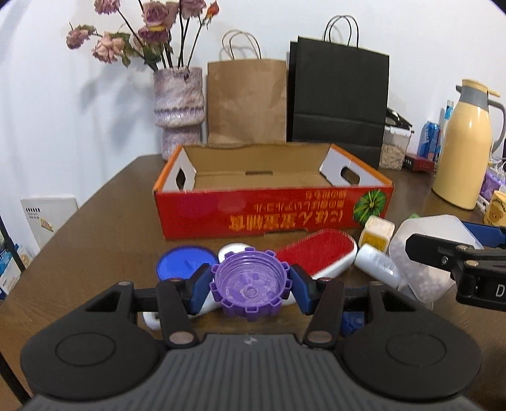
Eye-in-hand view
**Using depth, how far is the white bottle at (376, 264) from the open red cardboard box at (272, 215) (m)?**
0.140 meters

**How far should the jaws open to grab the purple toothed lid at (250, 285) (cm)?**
4.7 centimeters

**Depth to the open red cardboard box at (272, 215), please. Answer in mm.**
294 millimeters

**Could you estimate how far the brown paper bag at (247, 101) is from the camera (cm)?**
54.8 centimeters

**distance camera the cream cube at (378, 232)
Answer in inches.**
10.4 inches

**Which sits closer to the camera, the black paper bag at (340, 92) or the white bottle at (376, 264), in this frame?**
The white bottle

